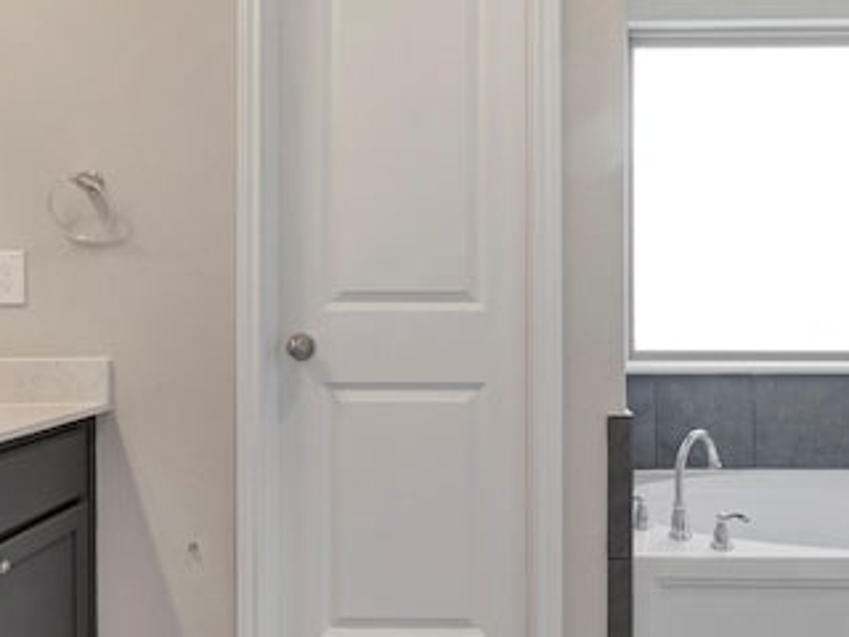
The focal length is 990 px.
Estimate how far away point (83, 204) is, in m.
2.260
